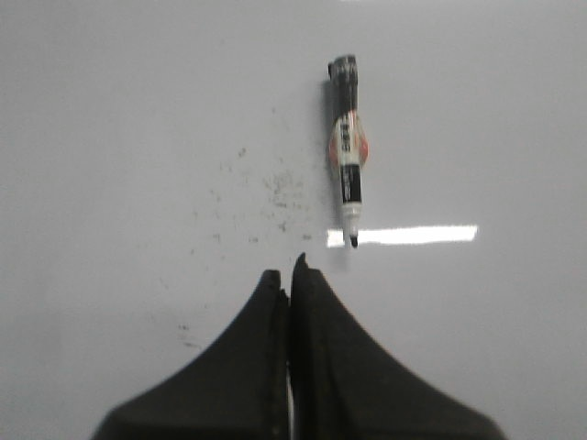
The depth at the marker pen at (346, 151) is 32.5cm.
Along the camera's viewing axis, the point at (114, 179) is 35.0cm out.
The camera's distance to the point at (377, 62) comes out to 36.0cm.
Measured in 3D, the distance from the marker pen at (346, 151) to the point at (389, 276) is 9.8cm.
